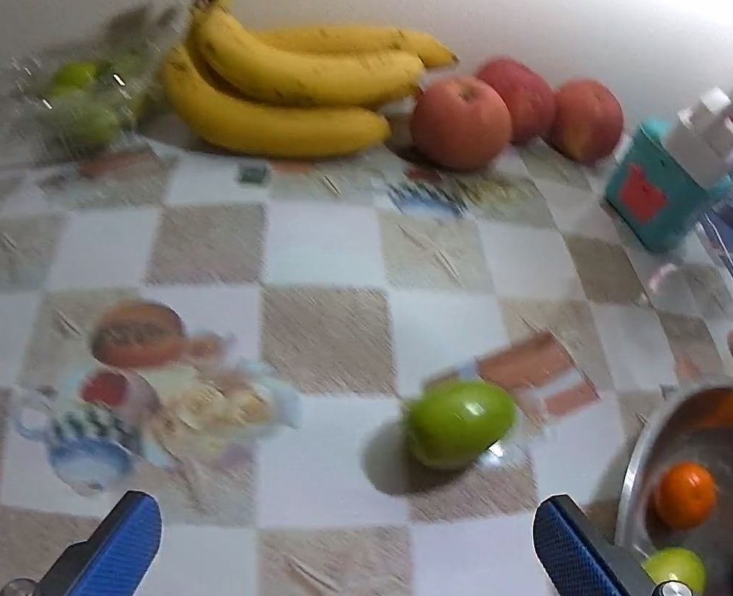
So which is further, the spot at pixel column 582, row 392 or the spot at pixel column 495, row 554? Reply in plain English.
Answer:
For the spot at pixel column 582, row 392 versus the spot at pixel column 495, row 554, the deeper object is the spot at pixel column 582, row 392.
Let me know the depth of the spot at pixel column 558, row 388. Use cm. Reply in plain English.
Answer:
The camera is separated from the spot at pixel column 558, row 388 by 22.9 cm.
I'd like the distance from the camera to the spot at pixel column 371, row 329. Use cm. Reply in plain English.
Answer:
The spot at pixel column 371, row 329 sits 23.1 cm from the camera.
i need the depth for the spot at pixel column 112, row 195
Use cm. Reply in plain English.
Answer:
The photo places the spot at pixel column 112, row 195 at a depth of 26.2 cm.
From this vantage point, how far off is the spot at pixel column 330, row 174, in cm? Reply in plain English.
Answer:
The spot at pixel column 330, row 174 sits 29.7 cm from the camera.
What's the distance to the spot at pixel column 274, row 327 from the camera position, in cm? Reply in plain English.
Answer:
The scene depth at the spot at pixel column 274, row 327 is 22.3 cm.
